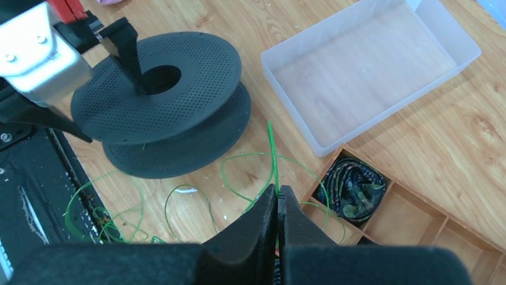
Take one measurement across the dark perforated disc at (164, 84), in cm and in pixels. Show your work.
Physical span ≈ 19.1 cm
Endpoints: (80, 128), (234, 48)
Span in the image = √((234 - 80)² + (128 - 48)²) = 174 px
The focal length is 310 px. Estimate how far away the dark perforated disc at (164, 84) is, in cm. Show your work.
Distance = focal length × physical span / span in the image = 310 × 19.1 / 174 = 34.0 cm
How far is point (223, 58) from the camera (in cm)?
36.9
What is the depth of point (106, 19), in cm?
52.4
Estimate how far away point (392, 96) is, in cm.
49.5
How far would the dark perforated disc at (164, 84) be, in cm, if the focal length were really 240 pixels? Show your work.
Distance = focal length × physical span / span in the image = 240 × 19.1 / 174 = 26.3 cm
